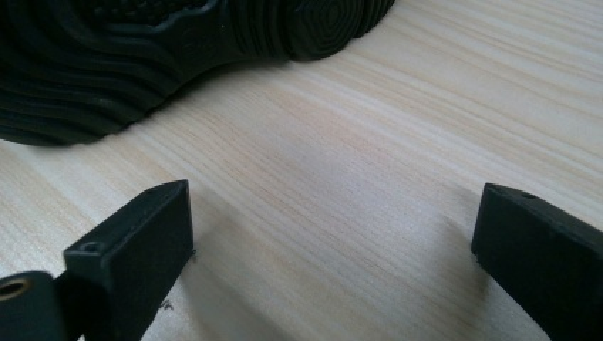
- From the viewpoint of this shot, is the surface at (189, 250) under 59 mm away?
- no
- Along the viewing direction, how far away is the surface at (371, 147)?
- Roughly 118 mm.
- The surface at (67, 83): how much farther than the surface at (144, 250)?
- By about 34 mm.
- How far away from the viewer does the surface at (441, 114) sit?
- Estimated at 124 mm.
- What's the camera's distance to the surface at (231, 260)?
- It's roughly 99 mm from the lens.
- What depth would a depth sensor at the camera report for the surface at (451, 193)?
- Depth: 109 mm.
